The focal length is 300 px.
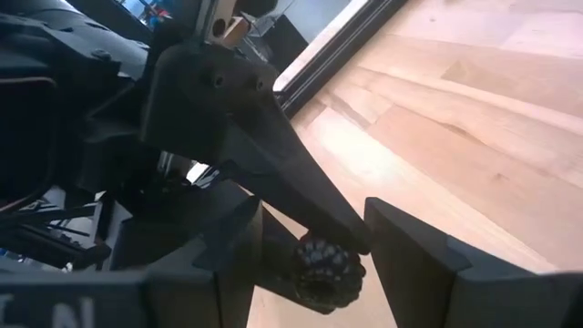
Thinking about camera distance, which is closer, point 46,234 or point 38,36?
point 38,36

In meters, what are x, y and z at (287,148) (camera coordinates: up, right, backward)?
(0.005, -0.001, -0.106)

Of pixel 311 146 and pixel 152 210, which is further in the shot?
pixel 311 146

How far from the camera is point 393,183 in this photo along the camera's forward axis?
0.276 m

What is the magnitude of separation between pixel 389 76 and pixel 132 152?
0.343 metres

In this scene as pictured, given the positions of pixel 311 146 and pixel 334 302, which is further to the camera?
pixel 311 146

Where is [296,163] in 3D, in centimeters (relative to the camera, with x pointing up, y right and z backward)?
(-0.1, 0.2, -10.3)

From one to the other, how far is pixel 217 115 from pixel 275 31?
2.190 metres

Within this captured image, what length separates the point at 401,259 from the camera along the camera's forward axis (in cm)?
7.8

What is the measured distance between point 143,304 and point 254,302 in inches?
11.66

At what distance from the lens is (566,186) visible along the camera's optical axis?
18.6 cm

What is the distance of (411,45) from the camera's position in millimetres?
386

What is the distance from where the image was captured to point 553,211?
7.17 inches

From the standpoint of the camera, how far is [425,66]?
0.341m

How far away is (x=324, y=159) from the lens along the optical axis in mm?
365

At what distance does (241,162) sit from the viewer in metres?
0.101

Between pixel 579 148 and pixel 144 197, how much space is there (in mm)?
263

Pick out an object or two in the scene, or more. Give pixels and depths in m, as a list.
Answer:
- small dark bumpy berry [325, 267]: 0.089 m
